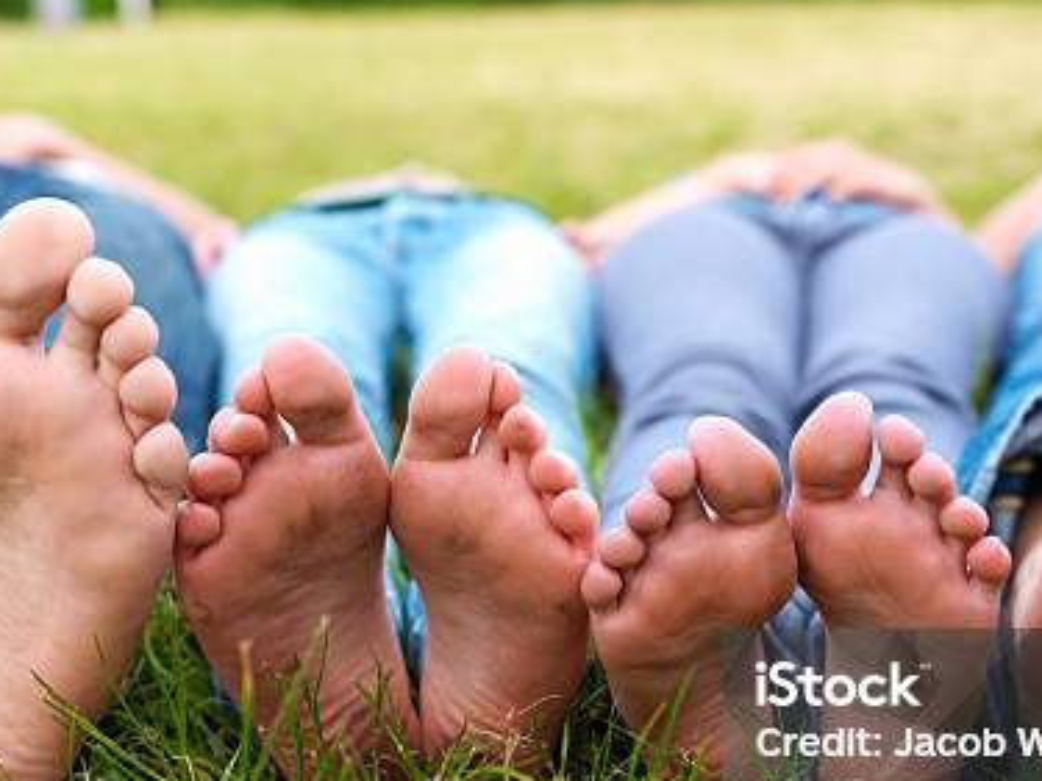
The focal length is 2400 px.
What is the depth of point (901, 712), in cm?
149.7
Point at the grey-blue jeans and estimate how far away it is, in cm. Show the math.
Position in the image: (790, 334)
Opposite edges: (612, 368), (1001, 290)
Size in the image = √((1001 - 612)² + (368 - 290)²) = 397 px
Real size ≈ 32.2 cm
Depth = focal length · real size / size in the image = 2400 · 32.2 / 397 = 194.7 cm
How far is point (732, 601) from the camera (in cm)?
145.0
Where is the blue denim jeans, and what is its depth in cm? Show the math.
Position in the image: (415, 309)
Opposite edges: (220, 265), (593, 343)
Size in the image = √((593 - 220)² + (343 - 265)²) = 381 px
Real size ≈ 32.7 cm
Depth = focal length · real size / size in the image = 2400 · 32.7 / 381 = 206.0 cm
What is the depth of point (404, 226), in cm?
219.9
